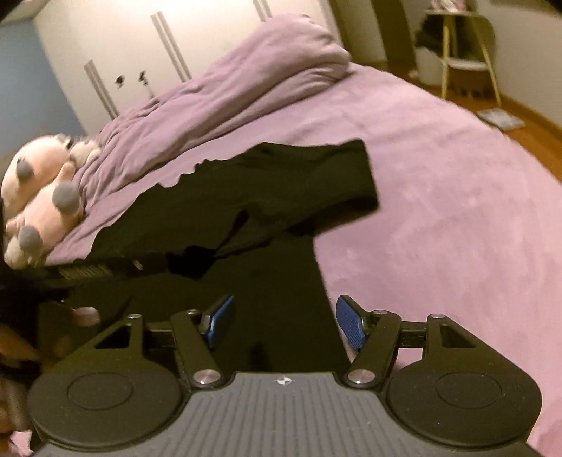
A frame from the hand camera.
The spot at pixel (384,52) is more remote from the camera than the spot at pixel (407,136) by 2.619m.
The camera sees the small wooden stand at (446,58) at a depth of 1.269m.
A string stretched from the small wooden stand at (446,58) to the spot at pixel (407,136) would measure 1.759m.
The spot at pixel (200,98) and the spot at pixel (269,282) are 0.761m apart.
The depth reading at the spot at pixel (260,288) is 0.221m.
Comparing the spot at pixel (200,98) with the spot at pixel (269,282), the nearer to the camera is the spot at pixel (269,282).
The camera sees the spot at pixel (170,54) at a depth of 1.656m.
